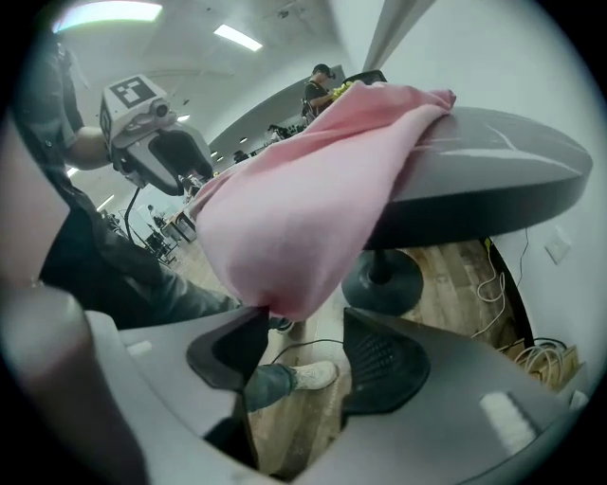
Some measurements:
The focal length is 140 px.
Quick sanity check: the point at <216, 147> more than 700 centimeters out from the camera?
no

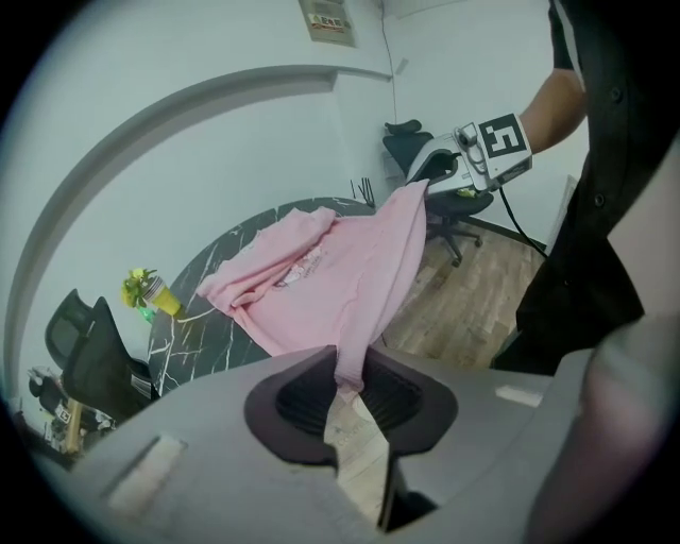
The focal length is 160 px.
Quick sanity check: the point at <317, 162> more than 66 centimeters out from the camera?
yes

